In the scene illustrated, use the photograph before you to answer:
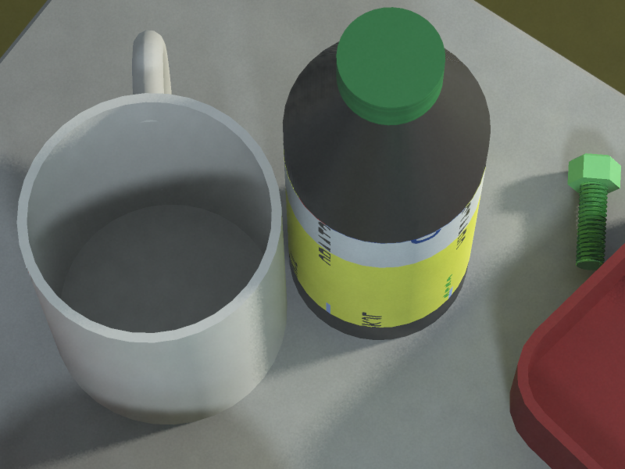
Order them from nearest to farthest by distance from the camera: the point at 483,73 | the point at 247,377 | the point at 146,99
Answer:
1. the point at 146,99
2. the point at 247,377
3. the point at 483,73

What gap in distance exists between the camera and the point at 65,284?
0.80 m

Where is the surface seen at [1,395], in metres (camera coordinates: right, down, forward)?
(-0.104, 0.054, 0.793)

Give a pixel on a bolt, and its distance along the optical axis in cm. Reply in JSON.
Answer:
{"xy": [592, 204], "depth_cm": 80.1}

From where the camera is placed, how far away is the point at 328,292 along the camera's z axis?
76.5 centimetres

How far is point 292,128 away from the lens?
691mm

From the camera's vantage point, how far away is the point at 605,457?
781 millimetres

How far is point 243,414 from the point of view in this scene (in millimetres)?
790

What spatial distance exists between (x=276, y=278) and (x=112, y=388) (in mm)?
71

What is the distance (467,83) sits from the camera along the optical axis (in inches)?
27.19

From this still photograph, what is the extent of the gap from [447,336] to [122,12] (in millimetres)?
165

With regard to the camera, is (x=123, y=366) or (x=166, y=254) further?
(x=166, y=254)

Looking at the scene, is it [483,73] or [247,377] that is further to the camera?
[483,73]

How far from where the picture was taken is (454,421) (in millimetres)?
789

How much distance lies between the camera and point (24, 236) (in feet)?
2.33

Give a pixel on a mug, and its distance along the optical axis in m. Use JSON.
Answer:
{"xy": [157, 250], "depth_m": 0.805}

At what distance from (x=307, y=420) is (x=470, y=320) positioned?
65mm

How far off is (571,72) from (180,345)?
202 millimetres

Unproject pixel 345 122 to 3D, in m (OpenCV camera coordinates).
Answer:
(0.009, -0.032, 0.667)
